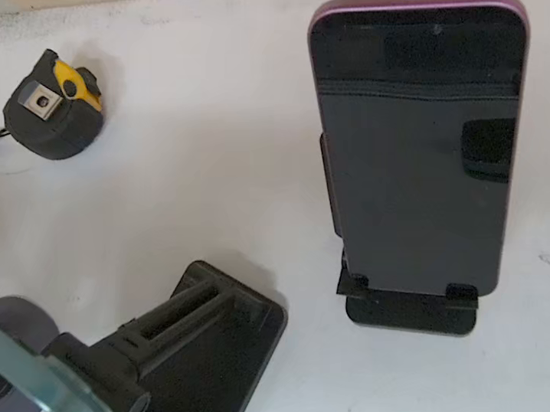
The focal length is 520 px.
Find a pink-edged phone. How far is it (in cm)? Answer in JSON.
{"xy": [418, 156], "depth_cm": 20.1}
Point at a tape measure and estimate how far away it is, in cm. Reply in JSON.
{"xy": [60, 110], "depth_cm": 35.5}
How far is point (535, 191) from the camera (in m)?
0.299
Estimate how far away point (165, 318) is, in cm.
24.9
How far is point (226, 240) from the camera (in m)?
0.326
